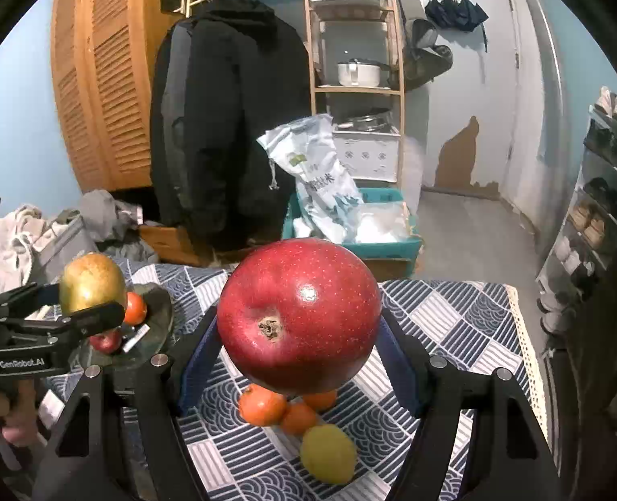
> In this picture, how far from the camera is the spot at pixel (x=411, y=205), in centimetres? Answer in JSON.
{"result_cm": 116.1}
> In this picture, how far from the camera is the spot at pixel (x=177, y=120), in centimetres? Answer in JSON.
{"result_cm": 55.5}
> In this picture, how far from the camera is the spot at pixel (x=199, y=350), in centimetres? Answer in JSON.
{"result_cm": 8.1}
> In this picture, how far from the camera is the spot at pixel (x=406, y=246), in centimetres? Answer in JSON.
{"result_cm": 57.2}
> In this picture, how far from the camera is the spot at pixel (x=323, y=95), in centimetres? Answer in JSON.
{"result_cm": 84.5}
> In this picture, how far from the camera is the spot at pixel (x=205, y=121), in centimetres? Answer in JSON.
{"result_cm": 54.6}
